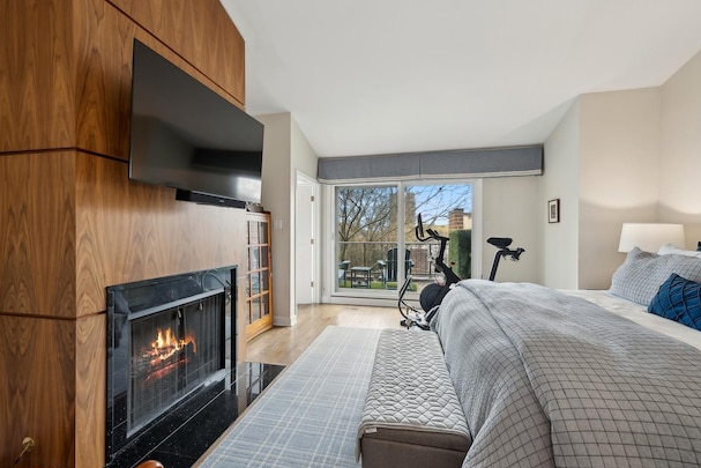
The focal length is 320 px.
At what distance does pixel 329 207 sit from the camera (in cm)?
493

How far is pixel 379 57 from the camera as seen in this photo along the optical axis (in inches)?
113

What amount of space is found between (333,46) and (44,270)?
2.58 meters

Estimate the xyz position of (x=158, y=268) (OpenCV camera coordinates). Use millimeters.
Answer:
(-1027, 186, 1680)

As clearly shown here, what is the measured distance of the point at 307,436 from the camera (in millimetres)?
1658

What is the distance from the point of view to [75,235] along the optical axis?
1271 millimetres

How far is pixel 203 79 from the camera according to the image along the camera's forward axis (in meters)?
2.14

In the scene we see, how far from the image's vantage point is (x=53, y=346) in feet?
4.25

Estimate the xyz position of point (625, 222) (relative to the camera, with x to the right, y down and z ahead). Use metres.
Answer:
(2.67, -0.11, 3.14)

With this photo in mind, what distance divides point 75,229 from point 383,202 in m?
3.97

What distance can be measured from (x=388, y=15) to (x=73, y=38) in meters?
2.05

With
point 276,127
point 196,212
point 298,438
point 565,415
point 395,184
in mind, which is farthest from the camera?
point 395,184

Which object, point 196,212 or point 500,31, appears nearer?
point 196,212

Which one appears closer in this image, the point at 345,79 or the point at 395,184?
the point at 345,79

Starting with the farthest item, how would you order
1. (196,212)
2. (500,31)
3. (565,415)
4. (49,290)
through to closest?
(500,31) → (196,212) → (49,290) → (565,415)

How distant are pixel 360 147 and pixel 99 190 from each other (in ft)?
11.3

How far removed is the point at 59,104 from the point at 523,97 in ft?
12.2

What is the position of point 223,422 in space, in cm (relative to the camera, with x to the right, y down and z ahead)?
(-70, 104, 173)

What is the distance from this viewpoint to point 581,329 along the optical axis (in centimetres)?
123

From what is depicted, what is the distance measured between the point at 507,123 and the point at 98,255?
160 inches

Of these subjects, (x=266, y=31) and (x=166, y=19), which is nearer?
(x=166, y=19)

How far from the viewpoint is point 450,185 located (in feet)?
15.2

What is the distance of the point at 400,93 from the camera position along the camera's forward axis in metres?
3.33
